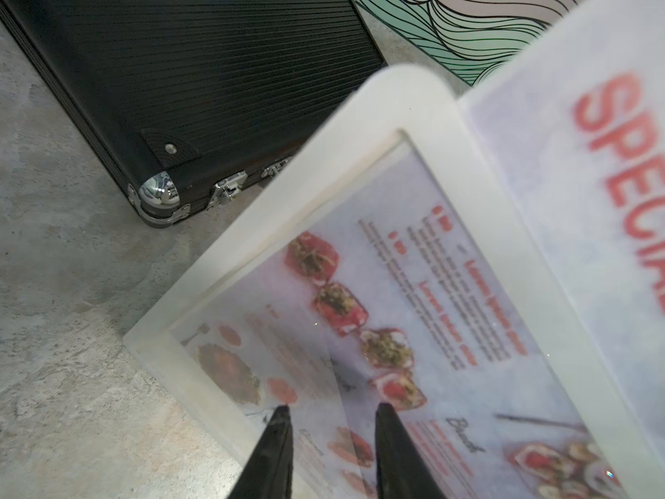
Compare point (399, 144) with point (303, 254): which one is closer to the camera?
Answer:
point (399, 144)
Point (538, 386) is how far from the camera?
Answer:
3.0 inches
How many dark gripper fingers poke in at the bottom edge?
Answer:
There are two gripper fingers.
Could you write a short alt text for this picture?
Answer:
A gripper's dark fingers reach toward a white-framed sheet with food pictures, beside a black case on a mottled grey surface.
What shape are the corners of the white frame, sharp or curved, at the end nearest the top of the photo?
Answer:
The corner there is smoothly rounded.
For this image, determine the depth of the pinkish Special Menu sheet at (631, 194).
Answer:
2.0 inches
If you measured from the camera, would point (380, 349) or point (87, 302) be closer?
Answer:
point (380, 349)
